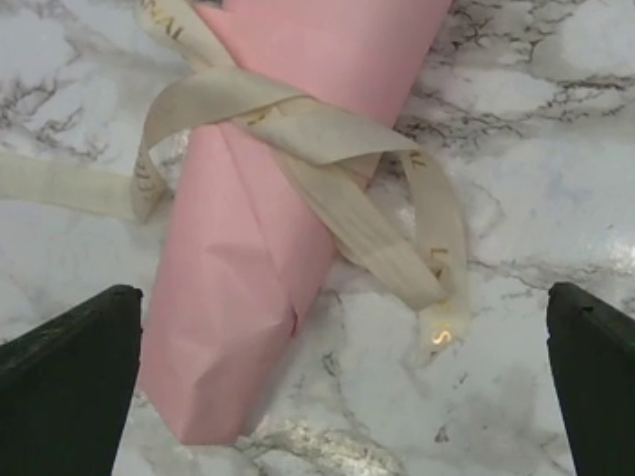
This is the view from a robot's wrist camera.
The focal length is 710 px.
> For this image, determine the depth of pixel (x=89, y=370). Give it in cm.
12.5 cm
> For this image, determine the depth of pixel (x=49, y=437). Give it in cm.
11.0 cm
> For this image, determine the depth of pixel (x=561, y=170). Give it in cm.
35.9 cm
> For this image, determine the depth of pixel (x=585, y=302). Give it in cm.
12.7 cm
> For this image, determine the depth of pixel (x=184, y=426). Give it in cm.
36.3 cm
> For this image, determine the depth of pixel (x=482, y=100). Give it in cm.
37.5 cm
